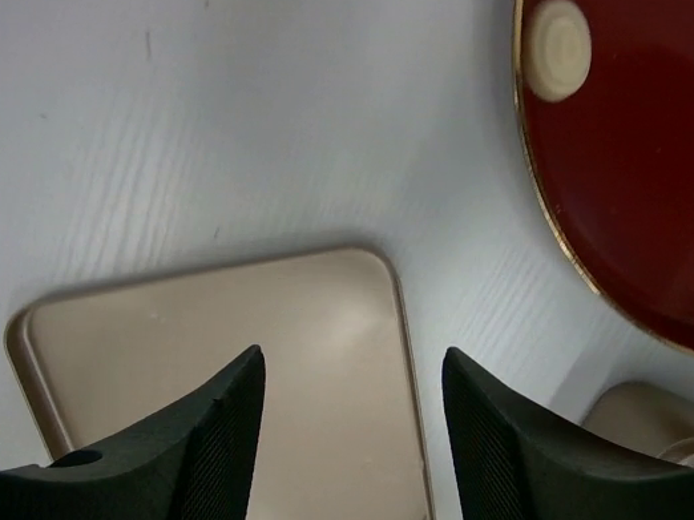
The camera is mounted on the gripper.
forward gap from the gripper tips along the tool axis to the red plate at 660,162:
11.7 centimeters
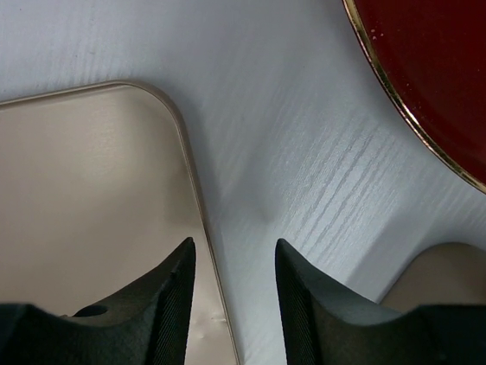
forward gap from the gripper tips along the tool axis to the red plate at 442,55:
4.5 centimeters
